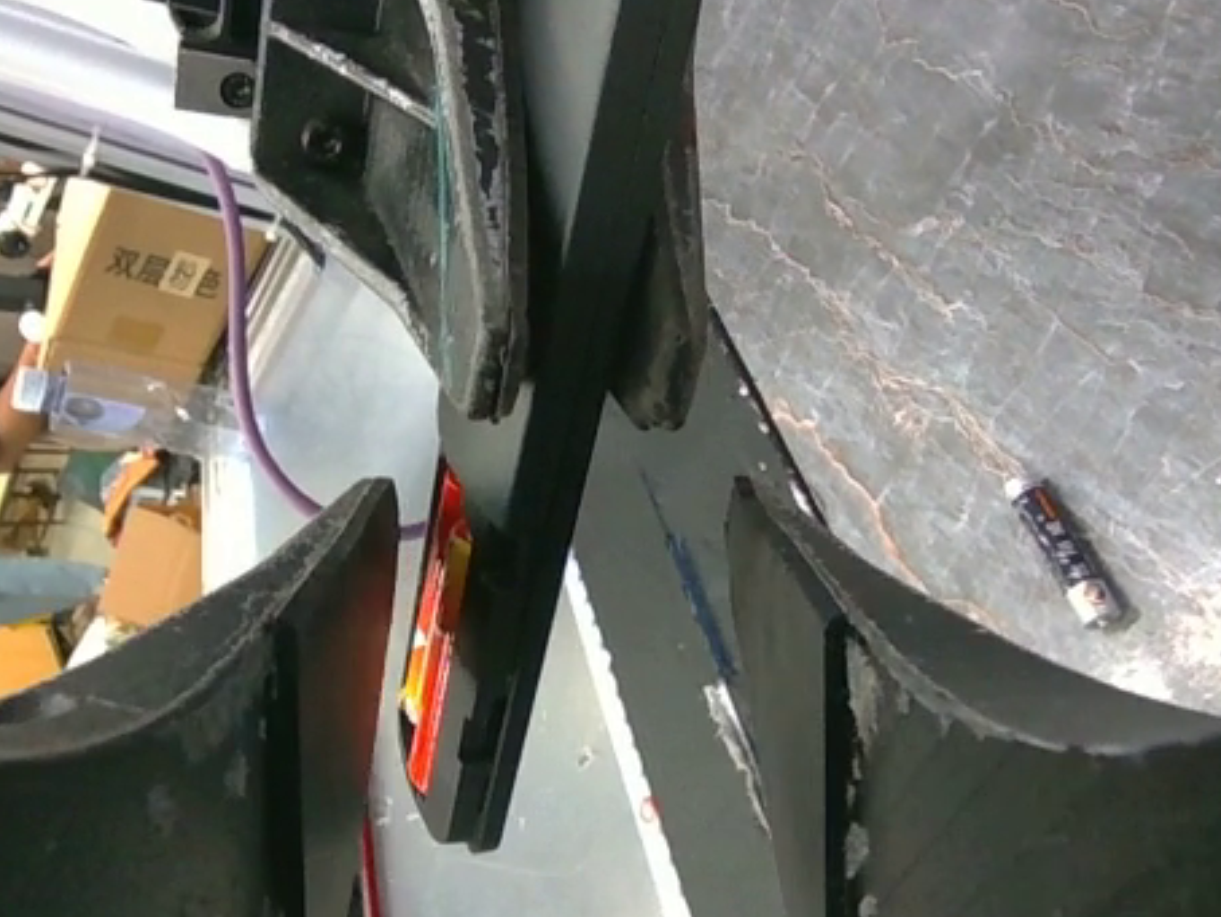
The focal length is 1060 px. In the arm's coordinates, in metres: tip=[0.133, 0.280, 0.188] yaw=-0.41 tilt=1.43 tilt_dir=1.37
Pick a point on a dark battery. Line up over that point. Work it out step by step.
Dark battery: at (1095, 601)
Where the gripper would land: (557, 496)
Gap right in the image: about -0.017 m, ignoring height (the point only appears right of the landing spot because of the viewpoint)
Gap up in the image: about 0.008 m, ignoring height (the point only appears below the landing spot because of the viewpoint)
Image right, in the arm's axes = (cos(yaw), sin(yaw)) = (cos(-0.41), sin(-0.41)) = (0.917, -0.399)
Image up, in the arm's axes = (-sin(yaw), cos(yaw)) = (0.399, 0.917)
Move = gap right * image right + gap up * image up = -0.017 * (0.917, -0.399) + 0.008 * (0.399, 0.917) = (-0.012, 0.014) m
New position = tip + move = (0.133, 0.280) + (-0.012, 0.014) = (0.121, 0.294) m
Length of the move = sqrt((-0.012)^2 + 0.014^2) = 0.018 m
Lined up before the move (within 0.02 m)? 0.018 < 0.02, so yes
